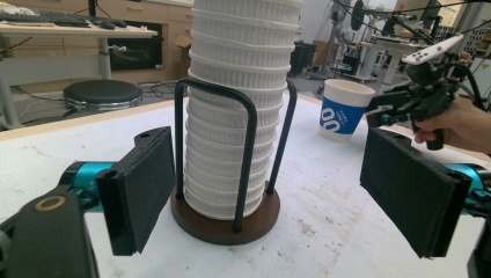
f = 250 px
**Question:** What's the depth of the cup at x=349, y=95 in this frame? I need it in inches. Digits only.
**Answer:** 15.4

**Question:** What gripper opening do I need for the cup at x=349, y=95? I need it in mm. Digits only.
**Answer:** 64

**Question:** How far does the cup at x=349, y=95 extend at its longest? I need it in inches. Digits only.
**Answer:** 4.4

